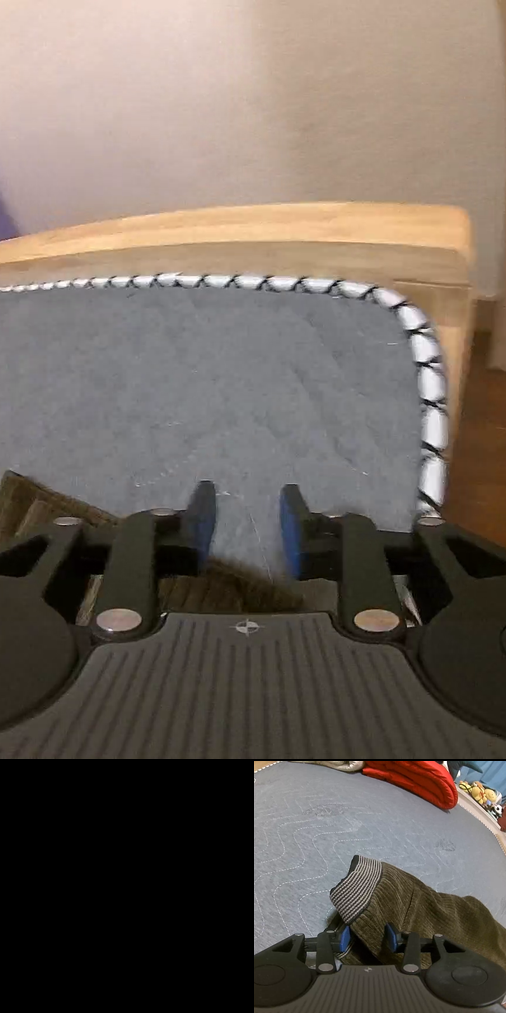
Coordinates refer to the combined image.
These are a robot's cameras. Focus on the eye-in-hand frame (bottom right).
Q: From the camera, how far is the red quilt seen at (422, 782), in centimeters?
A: 63.7 cm.
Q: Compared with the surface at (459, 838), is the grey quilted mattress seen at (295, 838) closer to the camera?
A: Yes.
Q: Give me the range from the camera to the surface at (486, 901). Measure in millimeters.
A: 445 mm.
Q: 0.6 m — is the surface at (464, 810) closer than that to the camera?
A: No.
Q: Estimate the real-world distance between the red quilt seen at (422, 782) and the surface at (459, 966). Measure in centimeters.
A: 88.9 cm.
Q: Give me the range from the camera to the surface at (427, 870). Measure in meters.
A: 0.386 m.
